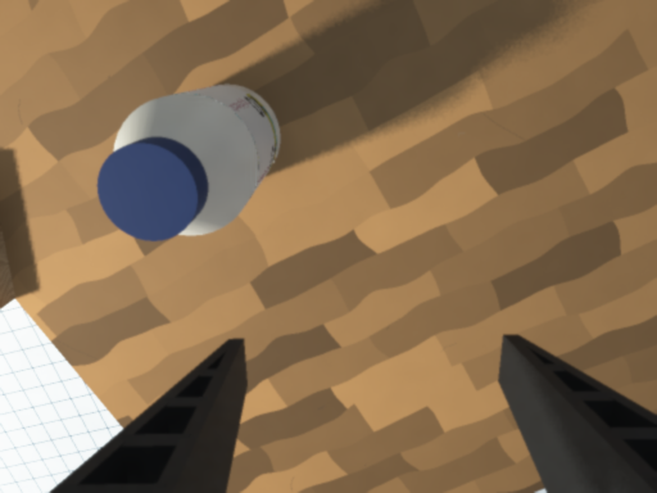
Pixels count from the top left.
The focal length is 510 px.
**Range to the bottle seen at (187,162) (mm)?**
around 151 mm

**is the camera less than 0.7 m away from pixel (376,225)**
yes

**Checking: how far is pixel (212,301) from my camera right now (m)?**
around 0.296 m

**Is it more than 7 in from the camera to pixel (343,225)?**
yes

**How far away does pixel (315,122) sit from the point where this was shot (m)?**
around 0.259 m

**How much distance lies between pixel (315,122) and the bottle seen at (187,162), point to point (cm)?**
around 11.9 cm

